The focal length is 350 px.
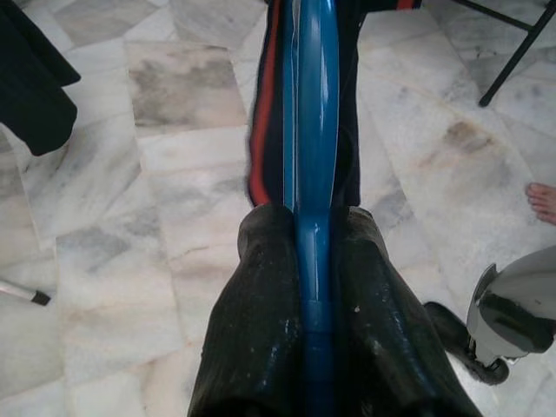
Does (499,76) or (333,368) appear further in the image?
(499,76)

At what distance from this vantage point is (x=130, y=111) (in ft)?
3.215

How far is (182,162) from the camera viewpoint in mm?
907

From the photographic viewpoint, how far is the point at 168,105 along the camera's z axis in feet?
3.211

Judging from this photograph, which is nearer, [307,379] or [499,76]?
[307,379]

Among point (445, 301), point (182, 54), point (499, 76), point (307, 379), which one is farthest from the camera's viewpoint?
point (182, 54)

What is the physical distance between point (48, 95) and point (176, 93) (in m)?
0.346

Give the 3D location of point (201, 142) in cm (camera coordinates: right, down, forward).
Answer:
(-20.2, -18.0, 92.7)

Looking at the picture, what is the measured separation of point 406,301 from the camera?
0.062 m

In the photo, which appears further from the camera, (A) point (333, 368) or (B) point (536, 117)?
(B) point (536, 117)

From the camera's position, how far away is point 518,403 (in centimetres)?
66.8

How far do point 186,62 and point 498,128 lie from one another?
2.919 feet

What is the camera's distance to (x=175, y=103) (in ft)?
3.215

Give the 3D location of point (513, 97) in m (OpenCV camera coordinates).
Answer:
(0.638, -0.301, 0.928)

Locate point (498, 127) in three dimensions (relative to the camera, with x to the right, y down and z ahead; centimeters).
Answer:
(57.7, -21.5, 90.0)

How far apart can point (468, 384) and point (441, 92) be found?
724mm

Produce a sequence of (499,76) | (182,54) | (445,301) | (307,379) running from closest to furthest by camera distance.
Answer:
(307,379) → (445,301) → (499,76) → (182,54)

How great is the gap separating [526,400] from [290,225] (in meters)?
0.842

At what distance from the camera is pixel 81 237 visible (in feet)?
2.770

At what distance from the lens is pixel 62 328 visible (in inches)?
30.24

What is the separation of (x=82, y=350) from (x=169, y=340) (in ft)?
0.634

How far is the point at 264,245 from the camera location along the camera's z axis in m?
0.075
